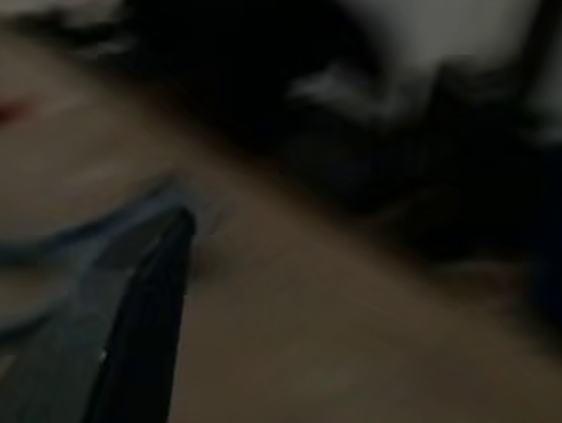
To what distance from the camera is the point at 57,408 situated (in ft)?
0.23

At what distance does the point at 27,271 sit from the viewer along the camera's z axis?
0.38 metres

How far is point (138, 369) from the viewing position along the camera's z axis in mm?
81

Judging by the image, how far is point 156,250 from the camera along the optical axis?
0.09 m

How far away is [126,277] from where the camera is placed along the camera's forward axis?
86 mm

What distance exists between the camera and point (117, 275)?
87 mm

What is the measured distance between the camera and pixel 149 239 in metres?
0.10

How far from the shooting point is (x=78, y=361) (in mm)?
74

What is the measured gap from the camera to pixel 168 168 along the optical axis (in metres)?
0.50
